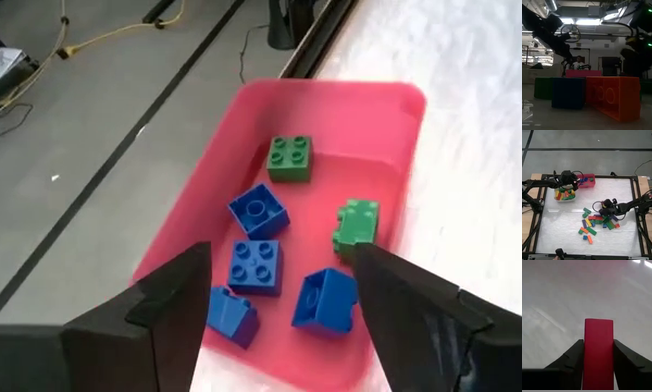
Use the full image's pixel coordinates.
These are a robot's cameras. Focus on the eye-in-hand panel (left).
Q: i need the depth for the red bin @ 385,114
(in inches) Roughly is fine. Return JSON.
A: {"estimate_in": 10}
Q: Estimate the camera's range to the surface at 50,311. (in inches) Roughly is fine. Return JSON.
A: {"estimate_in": 51}
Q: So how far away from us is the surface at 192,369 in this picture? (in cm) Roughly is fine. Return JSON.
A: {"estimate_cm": 9}
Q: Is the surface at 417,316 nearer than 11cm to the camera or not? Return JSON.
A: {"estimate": true}
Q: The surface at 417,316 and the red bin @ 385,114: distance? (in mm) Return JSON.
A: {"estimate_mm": 199}
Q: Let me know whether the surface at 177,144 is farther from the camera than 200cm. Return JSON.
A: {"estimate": false}
